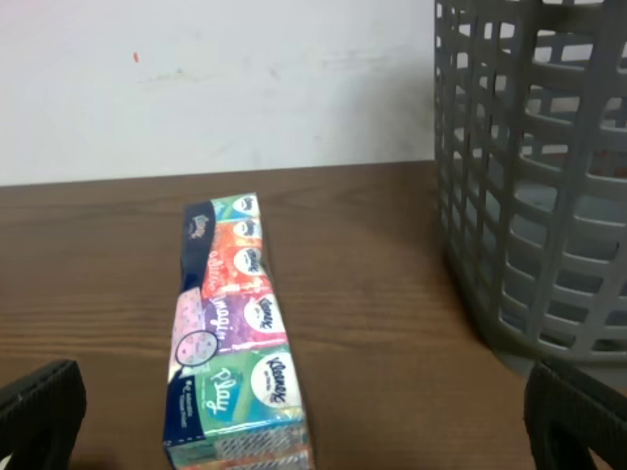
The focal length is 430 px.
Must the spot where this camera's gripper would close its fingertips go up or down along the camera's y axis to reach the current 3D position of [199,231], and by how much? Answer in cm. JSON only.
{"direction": "up", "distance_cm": 3.7}

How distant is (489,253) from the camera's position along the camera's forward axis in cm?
27.3

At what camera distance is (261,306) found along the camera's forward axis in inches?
11.07

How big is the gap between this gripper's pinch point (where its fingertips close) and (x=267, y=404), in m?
0.138

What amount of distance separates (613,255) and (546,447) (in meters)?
0.179

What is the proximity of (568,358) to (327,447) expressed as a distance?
0.512 feet

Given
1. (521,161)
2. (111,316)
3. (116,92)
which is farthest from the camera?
(116,92)

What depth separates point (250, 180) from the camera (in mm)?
592

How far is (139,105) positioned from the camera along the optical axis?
0.567 m

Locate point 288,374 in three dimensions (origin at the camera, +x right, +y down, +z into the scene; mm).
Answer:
(-15, 77, 236)

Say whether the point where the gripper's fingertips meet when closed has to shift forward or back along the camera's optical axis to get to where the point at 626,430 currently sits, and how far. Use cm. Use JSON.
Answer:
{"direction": "back", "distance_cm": 2.9}

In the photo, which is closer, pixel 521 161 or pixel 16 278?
pixel 521 161

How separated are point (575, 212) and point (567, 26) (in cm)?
8.5

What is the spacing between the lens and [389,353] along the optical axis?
1.046ft

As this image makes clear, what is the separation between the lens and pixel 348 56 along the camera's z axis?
547mm

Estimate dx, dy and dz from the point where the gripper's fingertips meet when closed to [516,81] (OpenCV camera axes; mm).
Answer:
(102, -105, 108)

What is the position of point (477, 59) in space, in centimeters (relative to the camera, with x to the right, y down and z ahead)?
(9.4, -10.1, 25.0)

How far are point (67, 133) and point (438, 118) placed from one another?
50.8 centimetres

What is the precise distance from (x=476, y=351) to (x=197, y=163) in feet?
1.495

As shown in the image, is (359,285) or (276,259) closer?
(359,285)

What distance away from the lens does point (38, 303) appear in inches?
14.83

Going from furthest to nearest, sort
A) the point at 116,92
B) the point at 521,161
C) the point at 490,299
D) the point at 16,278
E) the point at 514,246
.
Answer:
the point at 116,92 > the point at 16,278 > the point at 490,299 > the point at 514,246 > the point at 521,161

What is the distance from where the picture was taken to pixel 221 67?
0.546 m

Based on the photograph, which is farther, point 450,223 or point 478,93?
point 450,223

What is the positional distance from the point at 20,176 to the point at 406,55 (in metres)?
0.586

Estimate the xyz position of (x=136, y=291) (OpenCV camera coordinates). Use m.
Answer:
(-0.167, 0.054, 0.388)

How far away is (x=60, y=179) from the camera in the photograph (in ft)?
2.027
